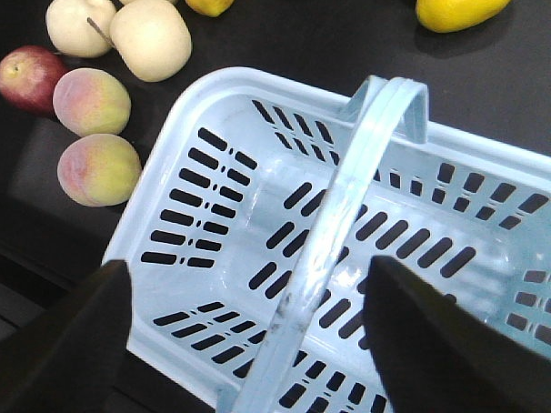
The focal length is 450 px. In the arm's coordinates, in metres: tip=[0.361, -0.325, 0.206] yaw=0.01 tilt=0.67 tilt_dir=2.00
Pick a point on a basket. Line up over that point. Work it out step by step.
Basket: pixel (276, 181)
Going straight down, the gripper lands at: (286, 285)
Error right in the picture ≈ -0.060 m
Error up in the picture ≈ 0.092 m
Picture right, in the arm's axes = (cos(yaw), sin(yaw)) = (cos(0.01), sin(0.01)) = (1.000, 0.010)
Picture up, in the arm's axes = (-sin(yaw), cos(yaw)) = (-0.010, 1.000)
Move = error right × picture right + error up × picture up = -0.060 × (1.000, 0.010) + 0.092 × (-0.010, 1.000) = (-0.061, 0.091) m
New position = tip + move = (0.361, -0.325) + (-0.061, 0.091) = (0.300, -0.234) m
Length of the move = √((-0.061)² + 0.091²) = 0.110 m
Lined up to begin with (within 0.02 m)? 0.110 ≥ 0.02, so no
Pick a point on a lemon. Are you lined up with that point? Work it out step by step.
Lemon: pixel (453, 3)
Going straight down, the gripper lands at: (286, 285)
Error right in the picture ≈ 0.099 m
Error up in the picture ≈ 0.223 m
Picture right, in the arm's axes = (cos(yaw), sin(yaw)) = (cos(0.01), sin(0.01)) = (1.000, 0.010)
Picture up, in the arm's axes = (-sin(yaw), cos(yaw)) = (-0.010, 1.000)
Move = error right × picture right + error up × picture up = 0.099 × (1.000, 0.010) + 0.223 × (-0.010, 1.000) = (0.097, 0.224) m
New position = tip + move = (0.361, -0.325) + (0.097, 0.224) = (0.458, -0.101) m
Length of the move = √(0.097² + 0.224²) = 0.244 m
Lined up (within 0.02 m)? 0.244 ≥ 0.02, so no
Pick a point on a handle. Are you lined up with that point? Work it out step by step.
Handle: pixel (382, 103)
Going straight down, the gripper lands at: (286, 285)
Error right in the picture ≈ 0.037 m
Error up in the picture ≈ 0.067 m
Picture right, in the arm's axes = (cos(yaw), sin(yaw)) = (cos(0.01), sin(0.01)) = (1.000, 0.010)
Picture up, in the arm's axes = (-sin(yaw), cos(yaw)) = (-0.010, 1.000)
Move = error right × picture right + error up × picture up = 0.037 × (1.000, 0.010) + 0.067 × (-0.010, 1.000) = (0.036, 0.067) m
New position = tip + move = (0.361, -0.325) + (0.036, 0.067) = (0.397, -0.258) m
Length of the move = √(0.036² + 0.067²) = 0.076 m
Lined up (within 0.02 m)? 0.076 ≥ 0.02, so no
